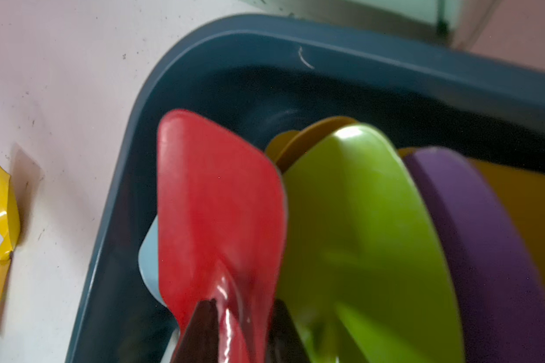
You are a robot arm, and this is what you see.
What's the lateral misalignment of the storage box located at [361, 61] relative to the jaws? right by 0.028 m
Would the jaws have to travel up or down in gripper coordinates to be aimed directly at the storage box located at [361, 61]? up
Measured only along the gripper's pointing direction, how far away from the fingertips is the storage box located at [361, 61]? 0.011 m
